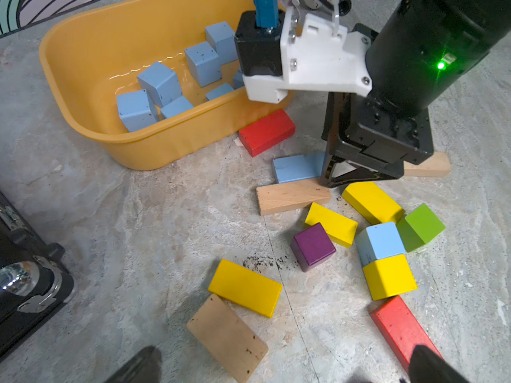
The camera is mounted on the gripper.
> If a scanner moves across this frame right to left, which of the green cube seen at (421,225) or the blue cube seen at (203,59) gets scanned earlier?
the green cube
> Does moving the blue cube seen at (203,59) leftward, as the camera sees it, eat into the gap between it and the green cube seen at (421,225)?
no
